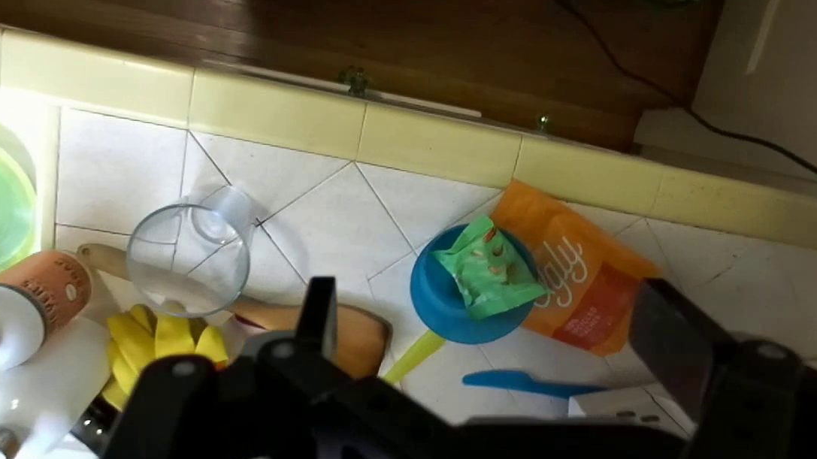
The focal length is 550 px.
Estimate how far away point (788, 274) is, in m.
0.614
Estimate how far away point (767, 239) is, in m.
0.596
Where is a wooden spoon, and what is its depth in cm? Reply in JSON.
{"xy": [362, 327], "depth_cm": 55.8}
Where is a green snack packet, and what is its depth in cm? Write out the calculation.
Location: (482, 261)
Edge pixels: (461, 293), (517, 251)
Size in pixels = √((517 - 461)² + (293 - 251)²) = 70 px
Physical size ≈ 6.8 cm
Distance = focal length × physical size / size in pixels = 550 × 6.8 / 70 = 53.4 cm
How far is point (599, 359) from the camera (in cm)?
61.4
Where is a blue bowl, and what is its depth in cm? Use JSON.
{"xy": [436, 294], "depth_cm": 55.1}
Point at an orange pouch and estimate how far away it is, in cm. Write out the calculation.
Location: (593, 272)
Edge pixels: (530, 329), (590, 222)
Size in pixels = √((590 - 530)² + (329 - 222)²) = 123 px
Physical size ≈ 12.5 cm
Distance = focal length × physical size / size in pixels = 550 × 12.5 / 123 = 55.9 cm
